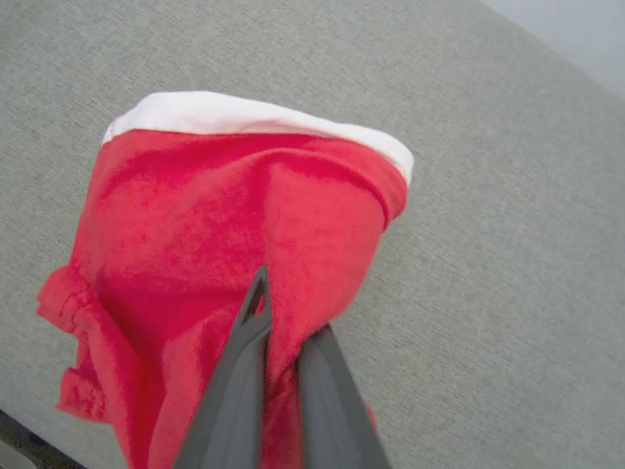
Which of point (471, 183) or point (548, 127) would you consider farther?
point (548, 127)

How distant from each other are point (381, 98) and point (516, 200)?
0.123 m

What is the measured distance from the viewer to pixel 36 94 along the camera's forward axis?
0.593 ft

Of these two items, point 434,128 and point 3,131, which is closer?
point 3,131

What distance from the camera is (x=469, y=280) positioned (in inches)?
8.57

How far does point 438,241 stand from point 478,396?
9.8cm

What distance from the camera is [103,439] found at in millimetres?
166

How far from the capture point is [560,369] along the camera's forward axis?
0.222 metres

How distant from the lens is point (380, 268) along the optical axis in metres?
0.206

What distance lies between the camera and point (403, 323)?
0.664ft

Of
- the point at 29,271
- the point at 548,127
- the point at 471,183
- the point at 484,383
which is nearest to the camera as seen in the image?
the point at 29,271

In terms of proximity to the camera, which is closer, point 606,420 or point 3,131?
point 3,131

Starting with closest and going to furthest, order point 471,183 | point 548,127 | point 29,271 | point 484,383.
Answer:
point 29,271, point 484,383, point 471,183, point 548,127

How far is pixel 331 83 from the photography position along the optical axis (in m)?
0.228

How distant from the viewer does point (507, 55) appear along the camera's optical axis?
0.289 m

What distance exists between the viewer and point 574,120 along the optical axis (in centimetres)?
28.6

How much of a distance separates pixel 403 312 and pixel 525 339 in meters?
0.087

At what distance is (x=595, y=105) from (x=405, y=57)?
0.189m

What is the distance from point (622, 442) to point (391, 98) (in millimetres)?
288

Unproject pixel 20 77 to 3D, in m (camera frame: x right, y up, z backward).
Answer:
(-0.185, 0.100, -0.180)

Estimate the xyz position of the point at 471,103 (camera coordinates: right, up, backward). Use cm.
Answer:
(12.3, 10.2, -25.8)

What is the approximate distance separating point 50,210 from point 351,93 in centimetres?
20.9

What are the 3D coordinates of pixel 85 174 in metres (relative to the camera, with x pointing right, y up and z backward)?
(-0.136, 0.036, -0.179)
